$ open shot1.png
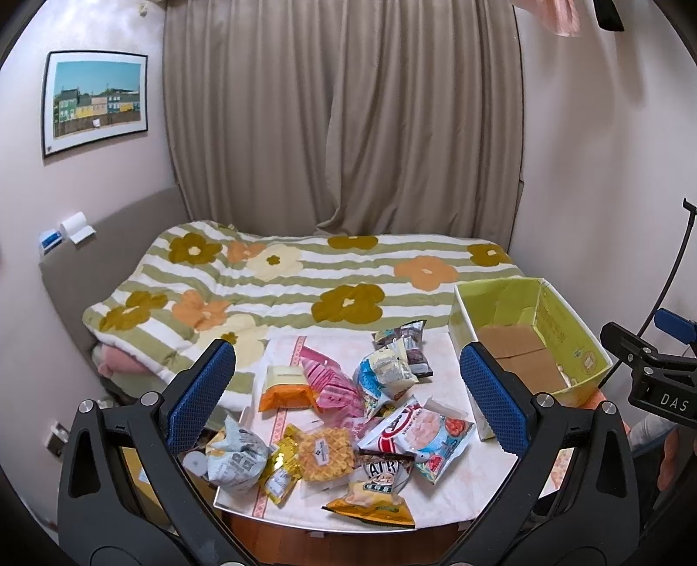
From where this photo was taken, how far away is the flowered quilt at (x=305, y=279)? 117.4 centimetres
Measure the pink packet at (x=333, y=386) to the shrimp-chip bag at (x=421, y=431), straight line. 15.0 centimetres
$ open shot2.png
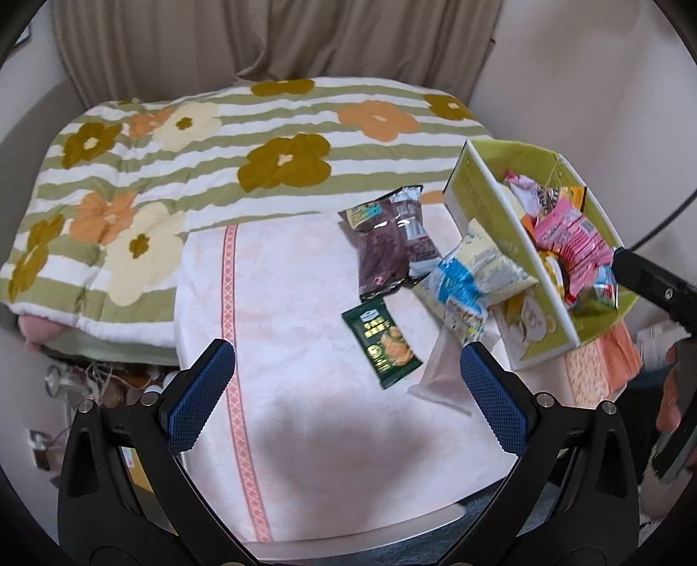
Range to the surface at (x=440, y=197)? 68.8 centimetres
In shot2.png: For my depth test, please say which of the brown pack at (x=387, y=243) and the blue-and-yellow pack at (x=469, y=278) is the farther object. The brown pack
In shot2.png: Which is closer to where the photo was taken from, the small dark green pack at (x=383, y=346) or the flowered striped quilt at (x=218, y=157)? The small dark green pack
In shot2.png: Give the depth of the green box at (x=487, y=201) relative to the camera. 30.5 centimetres
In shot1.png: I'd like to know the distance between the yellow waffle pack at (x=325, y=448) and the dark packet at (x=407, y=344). 25.2 centimetres
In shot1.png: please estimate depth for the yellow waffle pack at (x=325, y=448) 29.9 centimetres
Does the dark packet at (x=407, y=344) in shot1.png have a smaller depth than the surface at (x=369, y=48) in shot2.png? Yes
